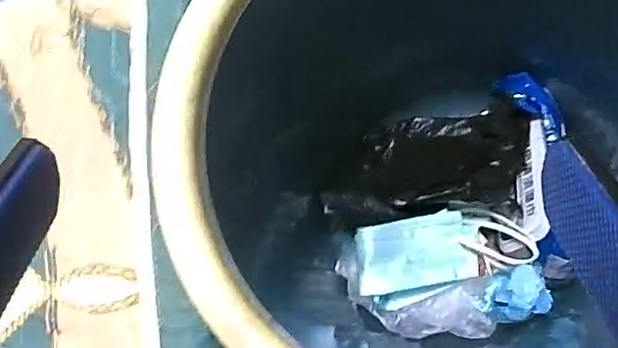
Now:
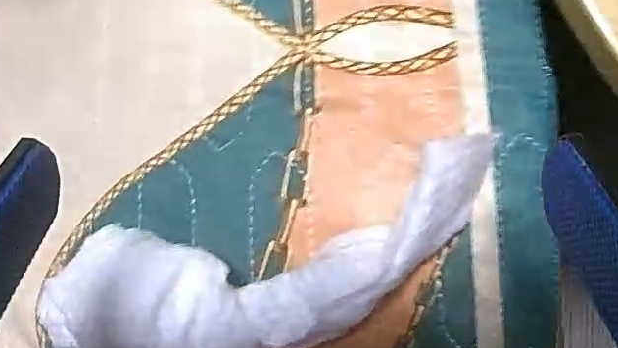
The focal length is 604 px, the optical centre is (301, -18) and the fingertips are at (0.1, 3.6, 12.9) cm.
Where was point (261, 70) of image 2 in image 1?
[28, 303]
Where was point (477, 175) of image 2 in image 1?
out of view
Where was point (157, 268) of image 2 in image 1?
out of view
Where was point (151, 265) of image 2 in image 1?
out of view
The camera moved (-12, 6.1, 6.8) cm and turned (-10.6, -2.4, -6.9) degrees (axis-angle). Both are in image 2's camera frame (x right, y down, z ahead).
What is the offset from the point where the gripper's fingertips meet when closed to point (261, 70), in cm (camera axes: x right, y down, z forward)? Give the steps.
Same point in image 1: (28, 303)
Lens distortion: too large to triangulate
Depth by eye ≈ 19.3 cm
Right of the camera = (x - centre x) * depth / focal length = (261 - 301) * 19.3 / 604 = -1.3 cm
Down from the camera = (y - centre y) * depth / focal length = (70 - (-18)) * 19.3 / 604 = 2.8 cm
From the fingertips = (right, down, depth) - fingertips = (-1.3, 2.8, 19.3) - (0.1, 3.6, 12.9) = (-1.4, -0.8, 6.4) cm
Between the fingers? no
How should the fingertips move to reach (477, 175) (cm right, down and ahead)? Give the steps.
Same point in image 1: out of view, so can't triangulate
Depth by eye ≈ 15.5 cm
Right of the camera ≈ 4.8 cm
Down from the camera ≈ 5.3 cm
From the fingertips = (right, down, depth) - fingertips = (4.8, 5.3, 15.5) - (0.1, 3.6, 12.9) = (4.7, 1.7, 2.6) cm
Between the fingers? no
